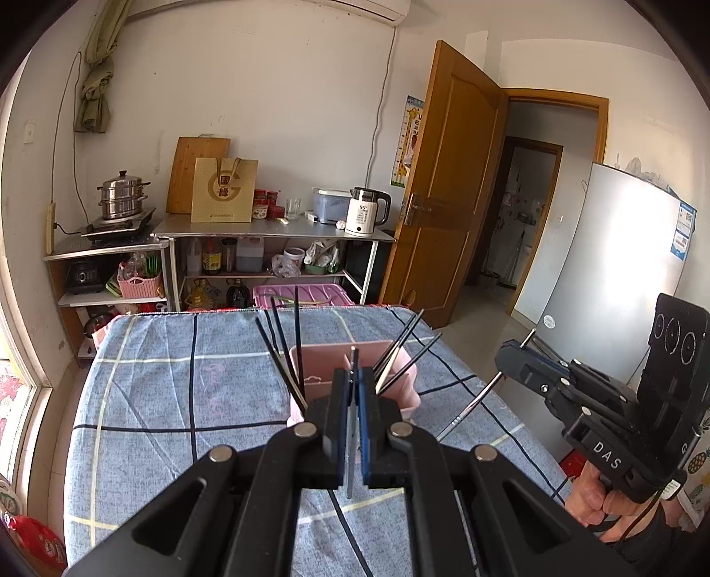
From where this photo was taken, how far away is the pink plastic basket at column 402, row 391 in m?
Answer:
0.35 metres
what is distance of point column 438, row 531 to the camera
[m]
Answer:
0.04 metres
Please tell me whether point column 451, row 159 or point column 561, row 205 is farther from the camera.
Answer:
Point column 561, row 205
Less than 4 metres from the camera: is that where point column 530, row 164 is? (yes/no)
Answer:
Yes
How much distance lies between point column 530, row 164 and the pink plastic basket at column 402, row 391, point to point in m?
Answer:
3.62 metres
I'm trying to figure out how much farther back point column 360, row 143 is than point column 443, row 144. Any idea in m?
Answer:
0.25 metres
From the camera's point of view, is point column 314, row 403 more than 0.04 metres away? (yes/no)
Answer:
Yes
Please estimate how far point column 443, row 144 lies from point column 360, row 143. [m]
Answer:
0.53 metres
